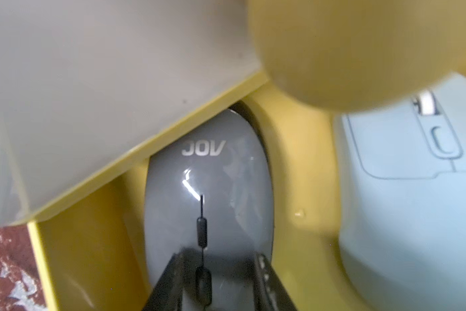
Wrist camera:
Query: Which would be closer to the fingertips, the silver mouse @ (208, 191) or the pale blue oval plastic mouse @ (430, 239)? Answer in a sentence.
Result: Of the silver mouse @ (208, 191) and the pale blue oval plastic mouse @ (430, 239), the one with less distance to the fingertips is the silver mouse.
